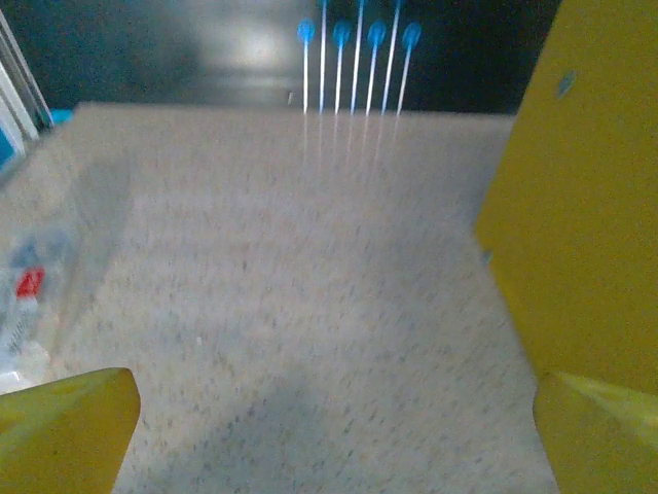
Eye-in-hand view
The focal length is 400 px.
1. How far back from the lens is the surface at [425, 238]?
32.1 centimetres
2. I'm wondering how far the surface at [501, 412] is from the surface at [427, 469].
5.6 centimetres
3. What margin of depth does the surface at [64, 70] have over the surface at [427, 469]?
23.4 centimetres
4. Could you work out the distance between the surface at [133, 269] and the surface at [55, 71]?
30.4 centimetres
